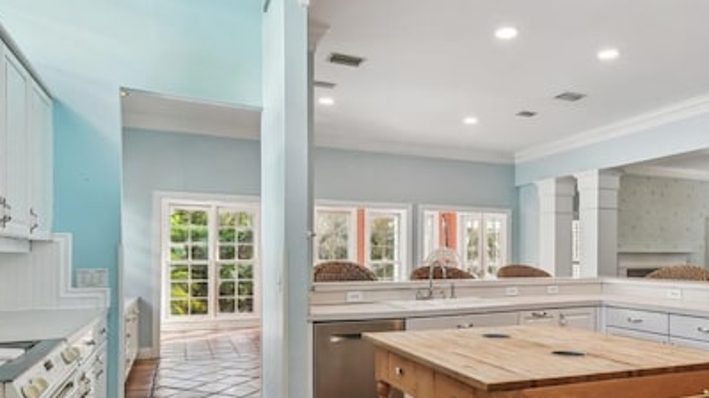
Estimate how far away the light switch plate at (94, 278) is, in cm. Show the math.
Edges: (74, 278), (109, 278)
Actual size ≈ 22.0 cm
Apparent size = 109 − 74 = 35 px
Focal length ≈ 510 px
Depth = focal length × actual size / apparent size = 510 × 22.0 / 35 = 320.6 cm
